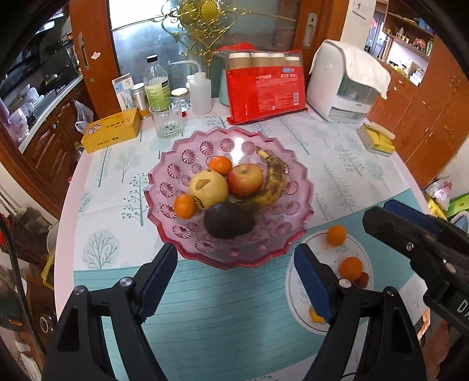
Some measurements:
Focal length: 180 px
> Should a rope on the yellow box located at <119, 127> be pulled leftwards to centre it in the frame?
no
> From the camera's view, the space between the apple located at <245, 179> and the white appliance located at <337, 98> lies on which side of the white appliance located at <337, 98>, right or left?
left
